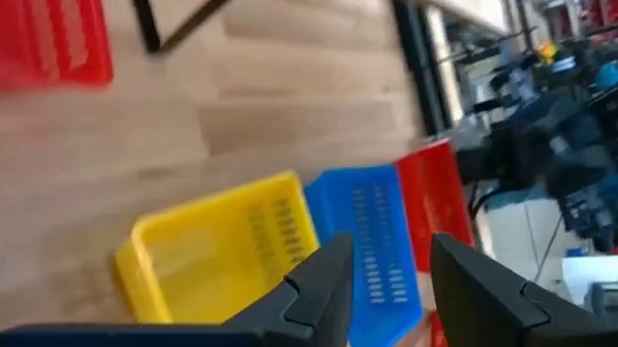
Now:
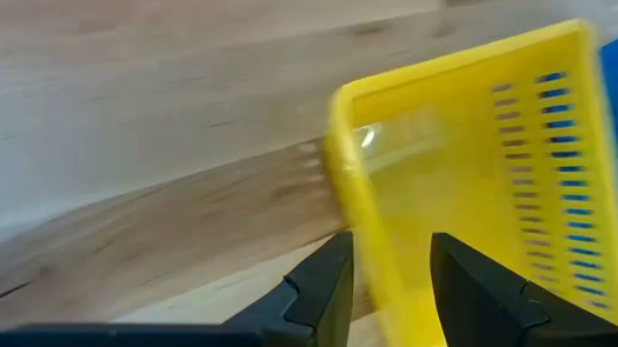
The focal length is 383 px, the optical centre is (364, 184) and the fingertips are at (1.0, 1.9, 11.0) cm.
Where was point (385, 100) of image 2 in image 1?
[170, 226]
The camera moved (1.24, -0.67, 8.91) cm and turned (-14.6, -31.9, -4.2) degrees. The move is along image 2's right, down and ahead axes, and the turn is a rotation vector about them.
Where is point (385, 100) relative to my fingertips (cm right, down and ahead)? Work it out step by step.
In image 1: (170, 226)
Lens distortion: small
Without the rotation = (170, 226) rotated by (14.6, 31.9, 4.2) degrees = (399, 121)
Shift in y = 121 - 100 = 21 px
Pixels from centre = 121 - 184 = -63 px
Depth = (focal length * move down - pixels from centre * move ahead) / shift = (383 * (-0.67) - (-63) * 8.91) / 21 = (-256.61 - (-561.33)) / 21 = 304.72 / 21 = 14.5 cm
Right of the camera = (x - centre x) * depth / focal length = (385 - 364) * 14.5 / 383 = 0.8 cm
Down from the camera = (y - centre y) * depth / focal length = (100 - 184) * 14.5 / 383 = -3.2 cm
From the fingertips = (right, down, depth) - fingertips = (0.8, -3.2, 14.5) - (1.0, 1.9, 11.0) = (-0.2, -5.1, 3.5) cm
Between the fingers? no
